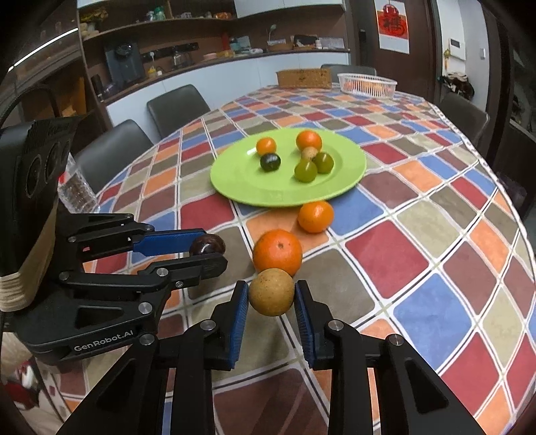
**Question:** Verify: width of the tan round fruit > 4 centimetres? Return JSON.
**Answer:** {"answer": false}

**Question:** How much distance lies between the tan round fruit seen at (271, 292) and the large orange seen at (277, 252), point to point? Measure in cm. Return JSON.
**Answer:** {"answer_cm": 5.2}

